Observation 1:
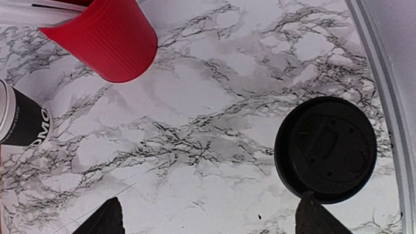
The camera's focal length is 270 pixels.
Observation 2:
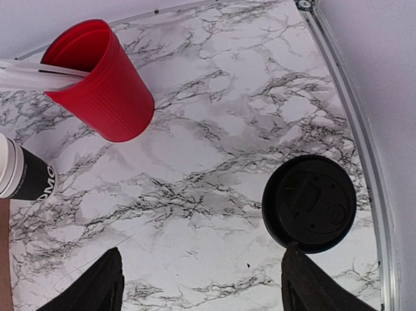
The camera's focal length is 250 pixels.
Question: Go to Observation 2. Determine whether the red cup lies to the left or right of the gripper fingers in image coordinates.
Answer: Left.

